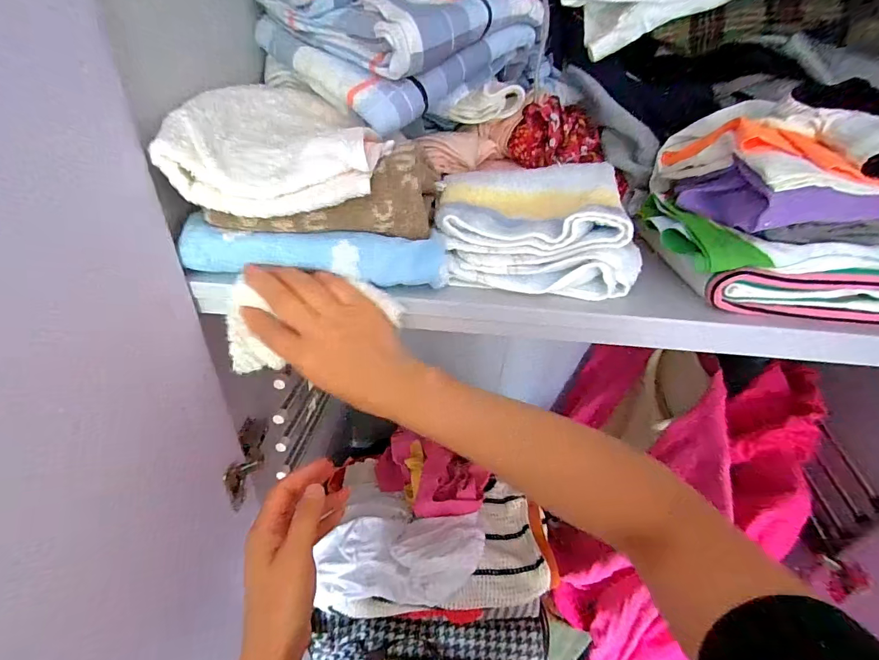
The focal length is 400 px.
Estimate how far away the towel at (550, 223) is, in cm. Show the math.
Endpoints: (437, 228), (634, 229)
Real span ~ 18.1 cm
Span in the image = sqrt((634 - 437)**2 + (229 - 228)**2) = 197 px
Distance from the camera = focal length * real span / span in the image = 400 * 18.1 / 197 = 36.8 cm
